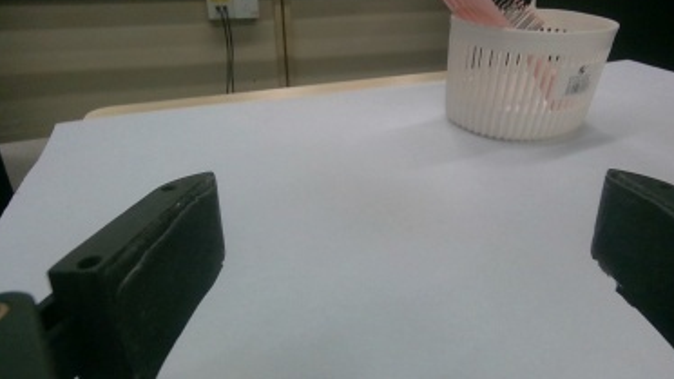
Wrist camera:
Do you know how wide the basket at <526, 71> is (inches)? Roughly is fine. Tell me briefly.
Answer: Something like 5 inches.
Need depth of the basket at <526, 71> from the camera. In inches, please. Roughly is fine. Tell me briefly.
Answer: Estimated at 13 inches.
